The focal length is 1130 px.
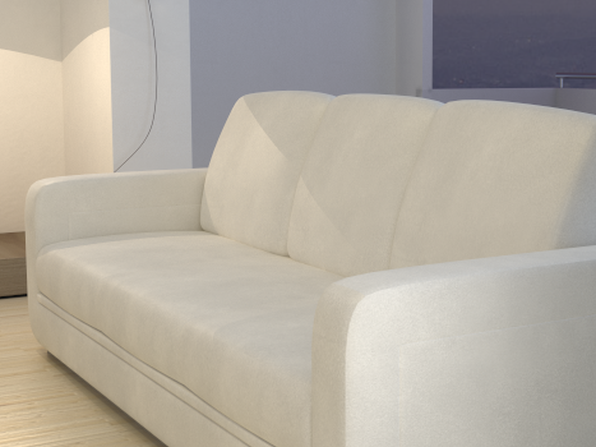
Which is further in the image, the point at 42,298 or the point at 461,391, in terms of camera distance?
the point at 42,298

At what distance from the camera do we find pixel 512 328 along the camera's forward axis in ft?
6.87

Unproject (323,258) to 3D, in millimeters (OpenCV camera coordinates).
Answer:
(71, 96, 3121)

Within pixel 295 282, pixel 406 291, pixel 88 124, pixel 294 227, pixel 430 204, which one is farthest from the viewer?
pixel 88 124

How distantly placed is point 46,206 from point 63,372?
547mm

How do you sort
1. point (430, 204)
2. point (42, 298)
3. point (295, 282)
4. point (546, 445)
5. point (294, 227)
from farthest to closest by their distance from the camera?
point (42, 298) → point (294, 227) → point (295, 282) → point (430, 204) → point (546, 445)

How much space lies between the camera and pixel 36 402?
326 centimetres

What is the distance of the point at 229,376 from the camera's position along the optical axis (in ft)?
7.73

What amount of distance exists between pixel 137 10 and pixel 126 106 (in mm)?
399

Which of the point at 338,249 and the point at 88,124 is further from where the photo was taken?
the point at 88,124

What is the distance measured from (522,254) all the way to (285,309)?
2.10 ft

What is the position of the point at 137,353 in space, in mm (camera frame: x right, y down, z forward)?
(-398, 323, 2881)

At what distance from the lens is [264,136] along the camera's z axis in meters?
3.60

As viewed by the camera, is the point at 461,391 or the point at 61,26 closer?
the point at 461,391

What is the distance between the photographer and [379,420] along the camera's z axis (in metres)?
1.98

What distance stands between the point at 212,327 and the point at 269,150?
112cm

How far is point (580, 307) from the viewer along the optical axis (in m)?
2.17

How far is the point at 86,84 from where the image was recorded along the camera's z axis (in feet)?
16.6

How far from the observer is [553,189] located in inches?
92.8

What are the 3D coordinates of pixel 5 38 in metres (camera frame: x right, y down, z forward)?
(-1.31, -0.83, 5.25)

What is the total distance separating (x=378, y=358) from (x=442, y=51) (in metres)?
9.00

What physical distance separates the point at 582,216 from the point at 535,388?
0.41 meters

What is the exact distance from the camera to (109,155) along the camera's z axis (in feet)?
15.9
